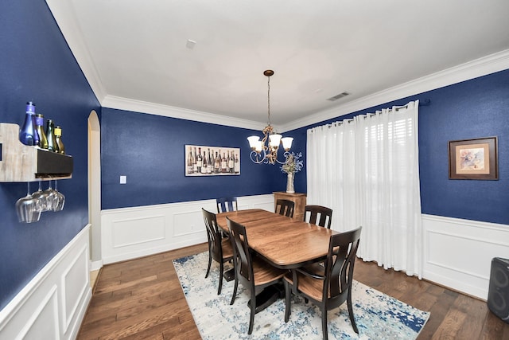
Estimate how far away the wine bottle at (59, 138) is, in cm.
121.1
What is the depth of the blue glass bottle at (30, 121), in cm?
87.4
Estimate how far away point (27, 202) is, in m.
0.857
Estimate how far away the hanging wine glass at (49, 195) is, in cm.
102.9
